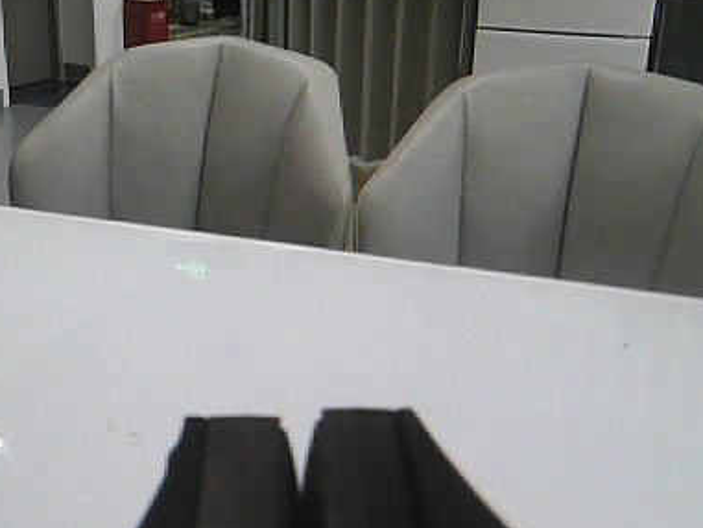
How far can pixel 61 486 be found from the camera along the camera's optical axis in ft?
1.750

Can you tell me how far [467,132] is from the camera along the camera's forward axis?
1.172 metres

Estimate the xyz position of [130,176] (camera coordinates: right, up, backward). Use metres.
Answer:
(-0.315, 0.125, -1.271)

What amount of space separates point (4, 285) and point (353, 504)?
0.786 metres

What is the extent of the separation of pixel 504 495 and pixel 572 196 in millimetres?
682

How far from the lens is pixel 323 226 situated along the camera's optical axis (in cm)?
113.9

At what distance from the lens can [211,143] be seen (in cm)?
127.5

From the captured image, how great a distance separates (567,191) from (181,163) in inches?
20.74

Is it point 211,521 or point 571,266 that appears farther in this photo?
point 571,266

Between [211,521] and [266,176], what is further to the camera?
[266,176]

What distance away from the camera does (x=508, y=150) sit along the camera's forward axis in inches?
46.15

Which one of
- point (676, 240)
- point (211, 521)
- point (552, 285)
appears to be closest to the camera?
point (211, 521)

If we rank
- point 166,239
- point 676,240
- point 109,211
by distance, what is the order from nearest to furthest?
point 166,239 < point 676,240 < point 109,211

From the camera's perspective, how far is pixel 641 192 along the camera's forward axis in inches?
44.14

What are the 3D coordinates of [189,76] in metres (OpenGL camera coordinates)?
(-0.231, 0.267, -1.274)

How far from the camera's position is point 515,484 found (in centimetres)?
56.7

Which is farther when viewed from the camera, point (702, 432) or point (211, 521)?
point (702, 432)

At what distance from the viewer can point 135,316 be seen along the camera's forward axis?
2.513 ft

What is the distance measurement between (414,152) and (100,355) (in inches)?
22.41

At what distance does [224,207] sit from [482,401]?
2.258 ft

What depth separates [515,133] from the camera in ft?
3.846

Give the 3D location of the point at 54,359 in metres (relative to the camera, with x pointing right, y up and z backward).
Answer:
(-0.228, -0.073, -0.686)

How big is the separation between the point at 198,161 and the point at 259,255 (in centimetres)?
40.9
